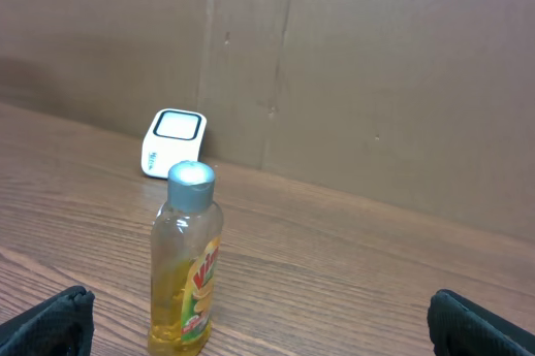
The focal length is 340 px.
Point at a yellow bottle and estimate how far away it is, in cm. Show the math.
Pixel: (185, 236)
Opposite edges: (152, 260), (215, 266)
Size in pixels = sqrt((215 - 152)^2 + (266 - 260)^2) = 63 px
Actual size ≈ 4.4 cm
Depth = focal length * actual size / size in pixels = 340 * 4.4 / 63 = 23.7 cm
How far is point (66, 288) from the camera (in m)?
0.321
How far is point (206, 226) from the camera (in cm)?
22.8
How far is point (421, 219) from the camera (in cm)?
58.3
